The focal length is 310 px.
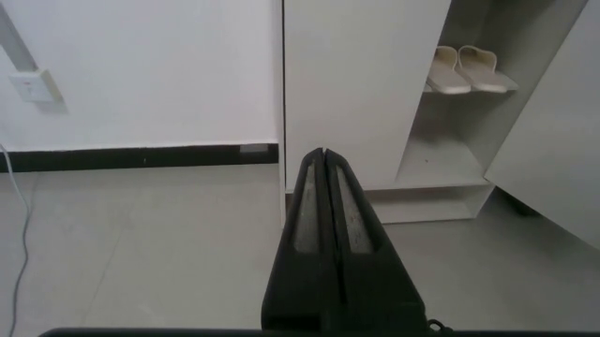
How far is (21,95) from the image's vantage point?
0.82 m

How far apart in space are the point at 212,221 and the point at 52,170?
1.957 feet

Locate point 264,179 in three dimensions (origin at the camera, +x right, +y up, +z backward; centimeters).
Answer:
(-11.1, -2.3, -100.5)

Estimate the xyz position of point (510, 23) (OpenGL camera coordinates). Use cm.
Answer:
(50.8, 35.6, -72.4)

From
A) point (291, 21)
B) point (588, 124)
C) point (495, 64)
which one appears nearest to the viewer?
point (291, 21)

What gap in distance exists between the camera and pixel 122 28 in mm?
759

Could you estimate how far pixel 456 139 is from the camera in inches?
36.83

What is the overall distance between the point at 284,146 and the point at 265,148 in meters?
0.38

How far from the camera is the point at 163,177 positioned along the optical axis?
1001 millimetres

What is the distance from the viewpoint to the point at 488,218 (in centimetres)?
92.0

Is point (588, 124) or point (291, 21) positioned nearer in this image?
point (291, 21)

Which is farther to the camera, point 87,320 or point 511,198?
point 511,198

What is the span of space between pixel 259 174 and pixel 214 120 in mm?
225

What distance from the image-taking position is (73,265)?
783 mm

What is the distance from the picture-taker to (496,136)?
794 millimetres

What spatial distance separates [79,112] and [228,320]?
737 mm

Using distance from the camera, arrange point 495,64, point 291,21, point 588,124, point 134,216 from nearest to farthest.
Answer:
point 291,21, point 588,124, point 495,64, point 134,216

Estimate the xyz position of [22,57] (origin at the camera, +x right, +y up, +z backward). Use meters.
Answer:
(-0.702, 0.292, -0.773)

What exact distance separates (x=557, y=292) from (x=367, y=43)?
0.79 meters

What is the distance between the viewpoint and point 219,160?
1.04 metres

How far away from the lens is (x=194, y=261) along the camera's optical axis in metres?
0.80

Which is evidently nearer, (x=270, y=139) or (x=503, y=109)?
(x=503, y=109)

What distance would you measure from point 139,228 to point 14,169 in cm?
52.3
